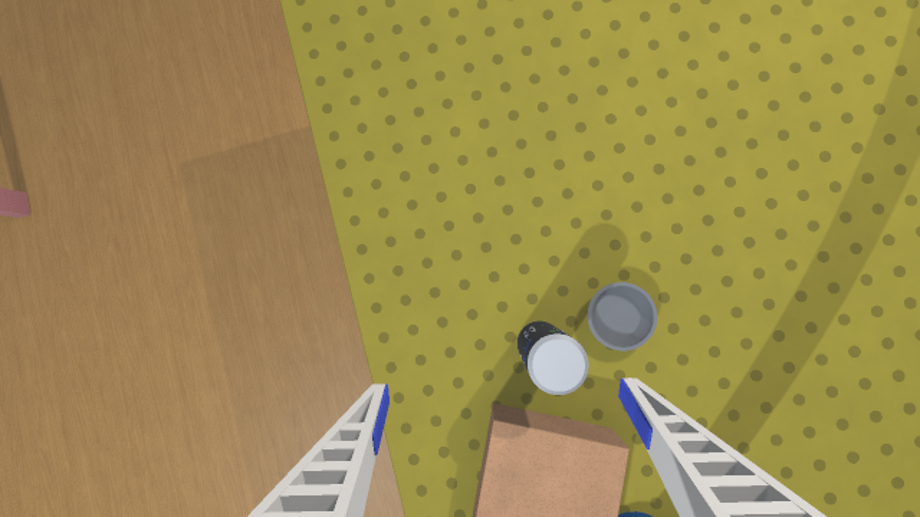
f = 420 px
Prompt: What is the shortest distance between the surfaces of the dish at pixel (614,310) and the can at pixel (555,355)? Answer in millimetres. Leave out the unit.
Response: 31

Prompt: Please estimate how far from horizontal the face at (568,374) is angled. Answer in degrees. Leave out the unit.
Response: 0

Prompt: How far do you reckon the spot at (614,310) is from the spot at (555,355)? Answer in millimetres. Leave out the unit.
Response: 160

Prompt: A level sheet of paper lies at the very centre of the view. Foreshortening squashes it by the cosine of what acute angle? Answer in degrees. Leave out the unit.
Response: 5

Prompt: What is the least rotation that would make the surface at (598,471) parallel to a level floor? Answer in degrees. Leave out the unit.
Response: 0

